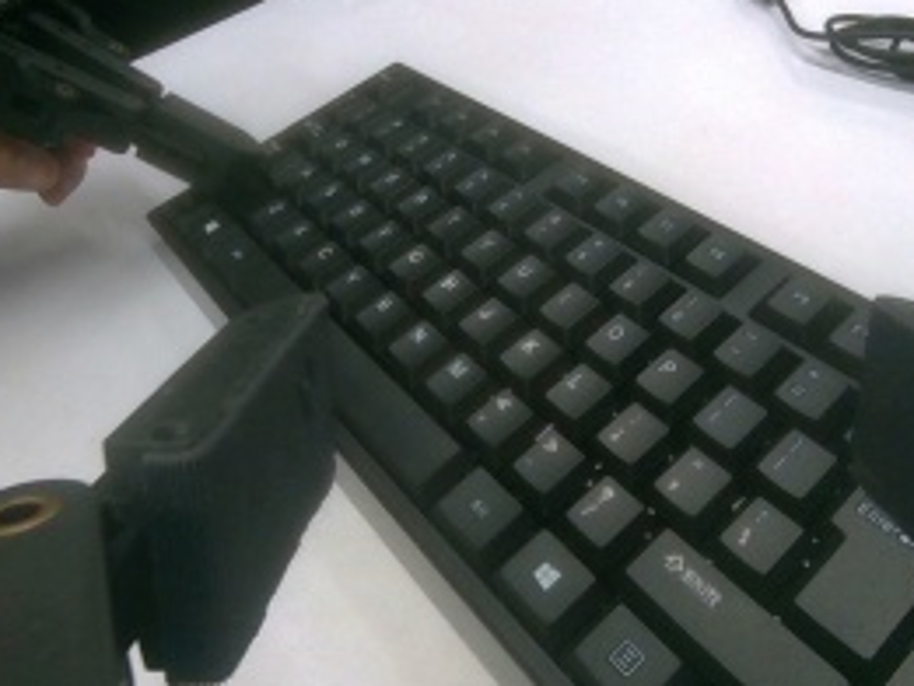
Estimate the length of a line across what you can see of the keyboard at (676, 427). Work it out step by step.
Physical size ~ 12.7 cm
Edge pixels: (466, 601), (847, 287)
Size in the image = sqrt((847 - 466)**2 + (601 - 287)**2) = 494 px
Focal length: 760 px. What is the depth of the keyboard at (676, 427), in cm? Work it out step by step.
Distance from the camera = focal length * physical size / size in the image = 760 * 12.7 / 494 = 19.5 cm
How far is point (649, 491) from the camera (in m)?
0.177
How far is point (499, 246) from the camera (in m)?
0.241
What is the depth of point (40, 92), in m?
0.241
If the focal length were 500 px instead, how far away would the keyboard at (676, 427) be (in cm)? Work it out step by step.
Distance from the camera = focal length * physical size / size in the image = 500 * 12.7 / 494 = 12.9 cm
